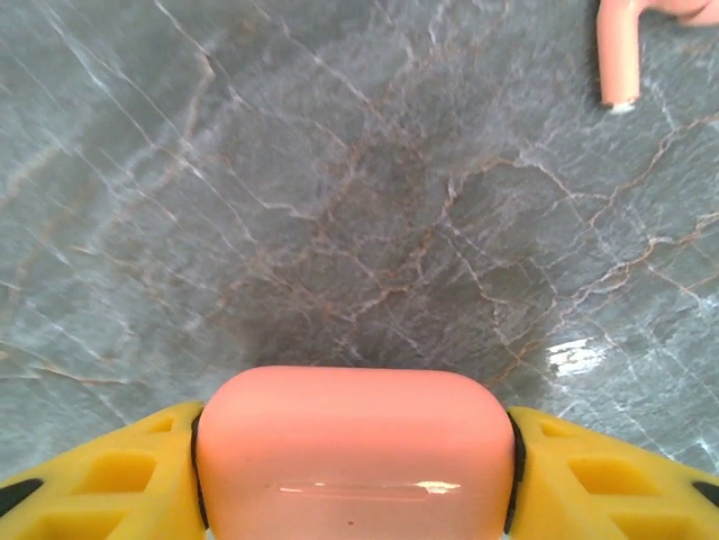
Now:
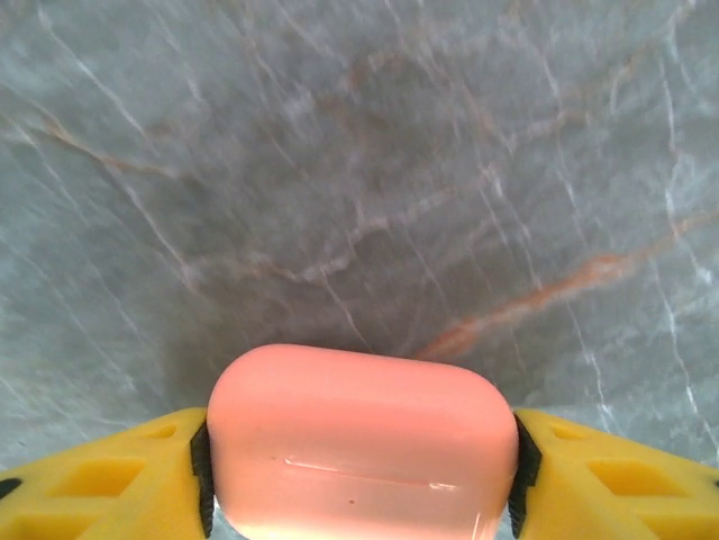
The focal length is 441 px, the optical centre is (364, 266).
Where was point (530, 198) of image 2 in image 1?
[382, 354]
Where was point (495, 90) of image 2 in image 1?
[327, 285]
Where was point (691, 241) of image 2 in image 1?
[535, 363]
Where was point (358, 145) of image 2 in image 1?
[242, 341]
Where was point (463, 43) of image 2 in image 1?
[292, 260]
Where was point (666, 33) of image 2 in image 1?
[443, 219]
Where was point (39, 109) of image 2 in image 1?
[38, 356]
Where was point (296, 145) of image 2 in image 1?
[200, 349]
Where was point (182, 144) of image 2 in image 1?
[127, 362]
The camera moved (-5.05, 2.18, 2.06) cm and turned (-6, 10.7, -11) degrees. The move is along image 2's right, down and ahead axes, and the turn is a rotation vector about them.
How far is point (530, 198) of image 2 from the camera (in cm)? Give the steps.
In image 1: (382, 354)
Lens distortion: small
Without the rotation = (382, 354) rotated by (6, -10.7, 11) degrees = (287, 302)
Shift in x = 287 − 530 = -243 px
Pixels from centre = 287 − 364 = -77 px
Depth = (focal length × move right − pixels from centre × move ahead) / shift = (441 × (-5.05) − (-77) × 2.06) / (-243) = (-2227.05 − (-158.62)) / (-243) = -2068.43 / (-243) = 8.5 cm
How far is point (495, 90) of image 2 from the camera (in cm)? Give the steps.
In image 1: (327, 285)
Lens distortion: small
Without the rotation = (327, 285) rotated by (6, -10.7, 11) degrees = (243, 223)
Shift in x = 243 − 495 = -252 px
Pixels from centre = 243 − 364 = -121 px
Depth = (focal length × move right − pixels from centre × move ahead) / shift = (441 × (-5.05) − (-121) × 2.06) / (-252) = (-2227.05 − (-249.26)) / (-252) = -1977.79 / (-252) = 7.8 cm
